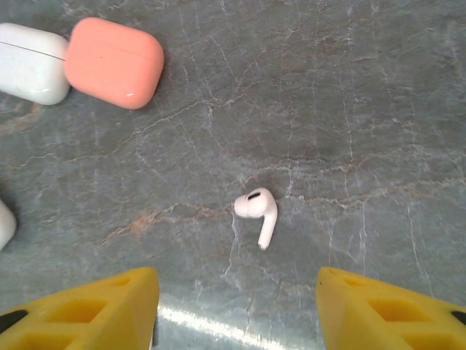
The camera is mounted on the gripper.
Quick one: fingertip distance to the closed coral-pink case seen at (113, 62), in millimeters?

About 136 mm.

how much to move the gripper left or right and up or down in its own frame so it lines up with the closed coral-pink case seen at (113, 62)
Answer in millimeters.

Move the gripper 69 mm left and 59 mm up.

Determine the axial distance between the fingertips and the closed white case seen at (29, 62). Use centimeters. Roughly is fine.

Estimated 12 cm.

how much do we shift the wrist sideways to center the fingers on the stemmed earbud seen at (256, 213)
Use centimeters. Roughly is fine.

I'd say 1 cm right.

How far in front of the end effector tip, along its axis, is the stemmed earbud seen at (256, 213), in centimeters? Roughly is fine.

6 cm more.

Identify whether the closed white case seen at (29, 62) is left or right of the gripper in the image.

That's left.

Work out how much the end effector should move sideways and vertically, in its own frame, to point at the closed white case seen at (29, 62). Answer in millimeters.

To center the closed white case seen at (29, 62) on the tool axis, the gripper moves 128 mm left and 58 mm up.

